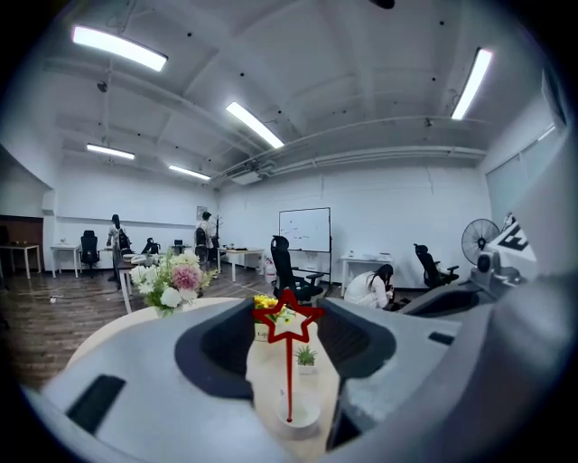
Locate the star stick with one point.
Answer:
(290, 321)

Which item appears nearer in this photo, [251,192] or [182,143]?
[182,143]

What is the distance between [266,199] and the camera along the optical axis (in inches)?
156.87

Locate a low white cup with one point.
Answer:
[295, 417]

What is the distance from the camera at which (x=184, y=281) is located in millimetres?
248

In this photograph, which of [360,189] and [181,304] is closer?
[181,304]

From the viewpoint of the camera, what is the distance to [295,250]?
2.963m

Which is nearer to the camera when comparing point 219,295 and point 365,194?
point 219,295

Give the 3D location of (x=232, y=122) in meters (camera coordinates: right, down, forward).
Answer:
(-1.203, -2.376, 2.400)

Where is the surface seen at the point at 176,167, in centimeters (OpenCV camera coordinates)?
(-284.6, -162.0, 273.5)

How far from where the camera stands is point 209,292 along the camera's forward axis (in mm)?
2278

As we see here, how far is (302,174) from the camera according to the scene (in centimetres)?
345.9

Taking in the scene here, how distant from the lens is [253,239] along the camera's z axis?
13.484 feet

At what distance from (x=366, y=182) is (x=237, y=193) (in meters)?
4.125

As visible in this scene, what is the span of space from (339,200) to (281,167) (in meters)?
1.603

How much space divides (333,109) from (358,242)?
284.9 centimetres

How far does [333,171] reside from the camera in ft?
10.050

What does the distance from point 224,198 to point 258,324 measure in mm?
5455

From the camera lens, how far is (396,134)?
2.211 metres
